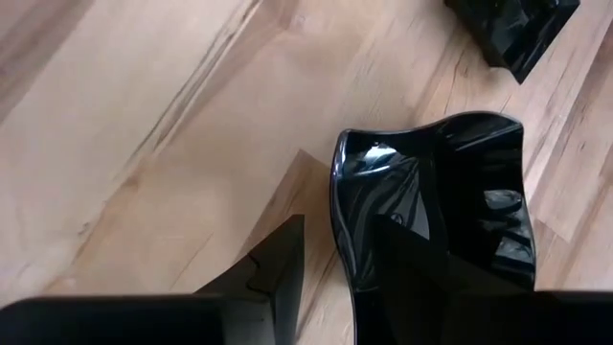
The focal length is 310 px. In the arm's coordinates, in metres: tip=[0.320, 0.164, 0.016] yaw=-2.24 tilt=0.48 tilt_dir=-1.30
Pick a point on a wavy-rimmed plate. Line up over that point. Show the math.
Wavy-rimmed plate: pixel (441, 211)
Going straight down, the gripper lands at: (317, 216)
Gap right in the image ~ 0.048 m
Gap up in the image ~ 0.004 m
Image right, in the arm's axes = (cos(yaw), sin(yaw)) = (cos(-2.24), sin(-2.24)) = (-0.620, -0.784)
Image up, in the arm's axes = (-sin(yaw), cos(yaw)) = (0.784, -0.620)
Move = gap right * image right + gap up * image up = 0.048 * (-0.620, -0.784) + 0.004 * (0.784, -0.620) = (-0.027, -0.040) m
New position = tip + move = (0.320, 0.164) + (-0.027, -0.040) = (0.293, 0.124) m
Length of the move = sqrt((-0.027)**2 + (-0.040)**2) = 0.048 m
Lined up before moving (within 0.02 m)? 0.048 >= 0.02, so no
